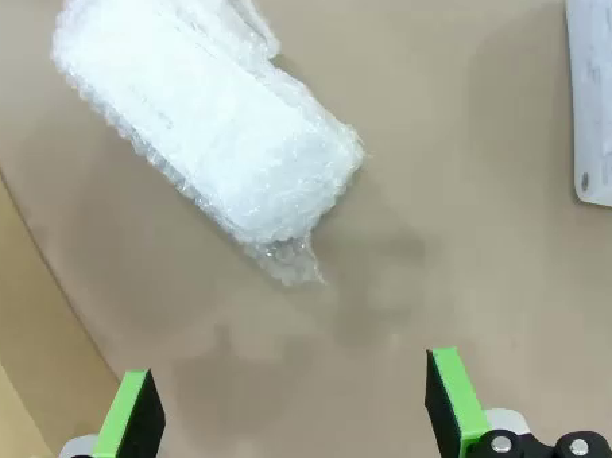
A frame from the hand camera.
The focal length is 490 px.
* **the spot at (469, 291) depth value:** 9.4 in
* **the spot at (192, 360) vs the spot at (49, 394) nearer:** The spot at (49, 394)
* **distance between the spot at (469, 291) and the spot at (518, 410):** 2.7 in
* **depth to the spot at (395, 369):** 9.4 in
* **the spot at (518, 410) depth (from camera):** 9.0 in
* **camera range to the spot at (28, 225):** 10.7 in
